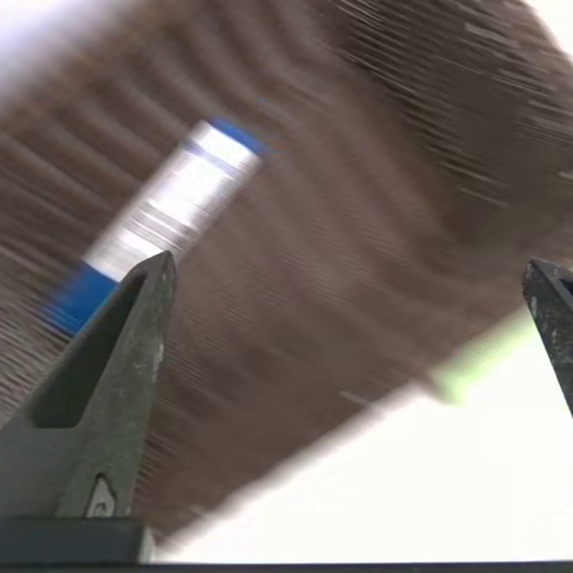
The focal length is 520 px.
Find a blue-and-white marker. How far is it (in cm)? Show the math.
Position in the image: (183, 197)
Edge pixels: (67, 331), (241, 130)
Span in pixels = √((241 − 67)² + (331 − 130)²) = 266 px
Real span ≈ 14.8 cm
Depth = focal length × real span ÷ span in pixels = 520 × 14.8 ÷ 266 = 28.9 cm
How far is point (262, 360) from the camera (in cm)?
27.6
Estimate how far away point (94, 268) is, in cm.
28.0
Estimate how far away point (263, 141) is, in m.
0.287
